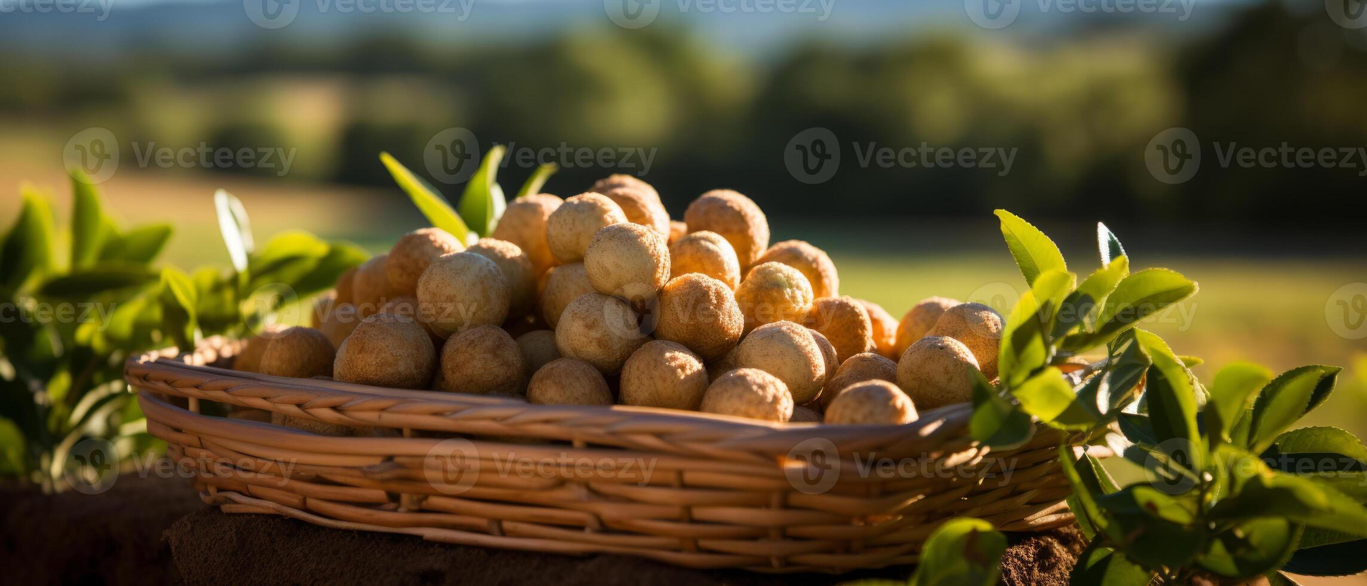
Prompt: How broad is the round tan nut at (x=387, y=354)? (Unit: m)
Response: 0.027

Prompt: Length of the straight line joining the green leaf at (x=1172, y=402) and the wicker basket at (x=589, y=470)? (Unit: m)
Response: 0.135

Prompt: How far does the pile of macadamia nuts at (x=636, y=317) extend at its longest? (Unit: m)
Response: 0.212

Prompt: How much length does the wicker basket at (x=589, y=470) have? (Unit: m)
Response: 0.217

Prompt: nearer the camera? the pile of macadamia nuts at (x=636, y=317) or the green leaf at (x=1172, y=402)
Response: green leaf

